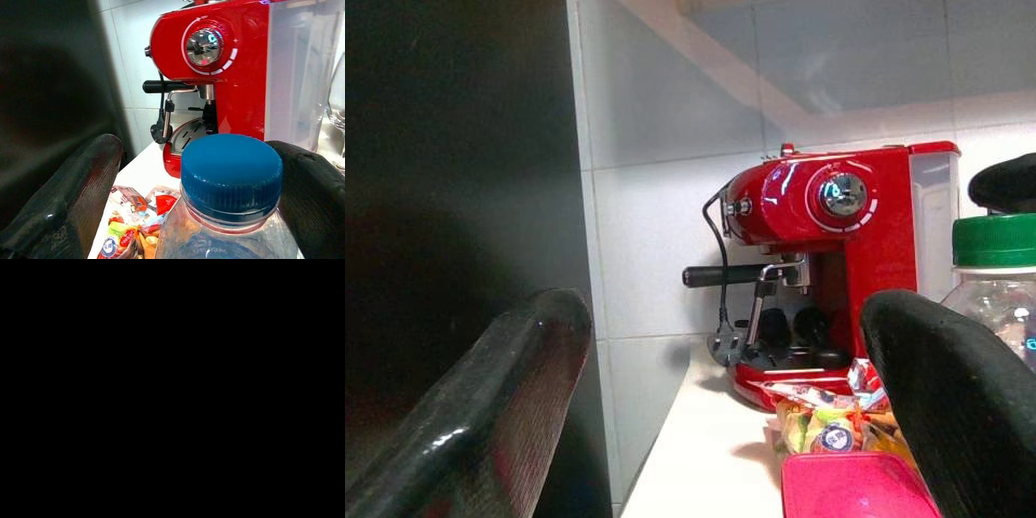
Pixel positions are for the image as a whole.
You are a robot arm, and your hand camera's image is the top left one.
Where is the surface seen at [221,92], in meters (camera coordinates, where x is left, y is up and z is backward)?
(-0.066, 0.046, -0.291)

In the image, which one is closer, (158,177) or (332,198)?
(332,198)

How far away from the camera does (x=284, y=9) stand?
0.714 feet

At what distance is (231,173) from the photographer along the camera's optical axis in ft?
0.202

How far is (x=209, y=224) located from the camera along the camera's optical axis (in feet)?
0.219

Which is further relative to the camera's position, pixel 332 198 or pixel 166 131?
pixel 166 131

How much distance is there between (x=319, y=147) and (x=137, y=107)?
475mm

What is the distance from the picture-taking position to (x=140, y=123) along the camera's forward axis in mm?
687

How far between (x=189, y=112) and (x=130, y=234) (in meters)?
0.392

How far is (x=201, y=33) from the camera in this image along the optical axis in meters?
0.252

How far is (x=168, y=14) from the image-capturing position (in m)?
0.278

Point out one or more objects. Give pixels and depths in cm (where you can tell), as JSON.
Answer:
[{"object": "wine glass", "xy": [337, 107]}, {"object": "blue cap", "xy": [231, 168], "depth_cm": 6.4}]

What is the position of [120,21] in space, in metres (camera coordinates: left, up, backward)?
(0.135, 0.277, -0.570)

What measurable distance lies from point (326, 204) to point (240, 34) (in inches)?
8.79

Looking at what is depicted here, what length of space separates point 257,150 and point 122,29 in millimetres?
596

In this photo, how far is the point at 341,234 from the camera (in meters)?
0.061

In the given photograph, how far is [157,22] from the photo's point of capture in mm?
290

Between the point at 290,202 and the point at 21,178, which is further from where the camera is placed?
the point at 21,178
